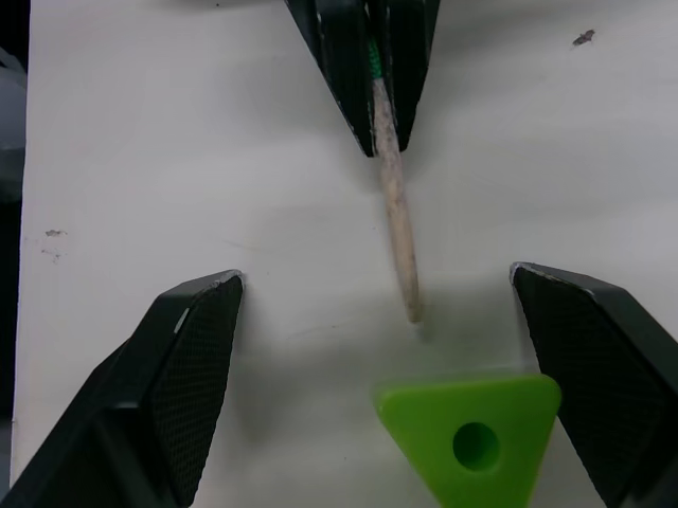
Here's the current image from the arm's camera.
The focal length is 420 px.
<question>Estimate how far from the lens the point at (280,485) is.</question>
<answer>About 9.1 centimetres.</answer>
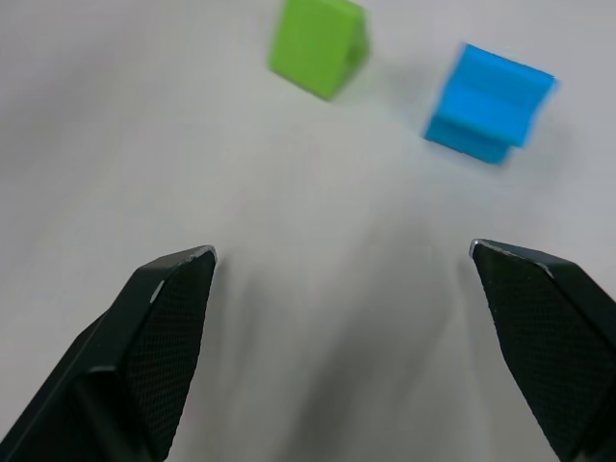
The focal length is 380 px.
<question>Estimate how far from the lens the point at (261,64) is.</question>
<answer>About 15.2 centimetres.</answer>
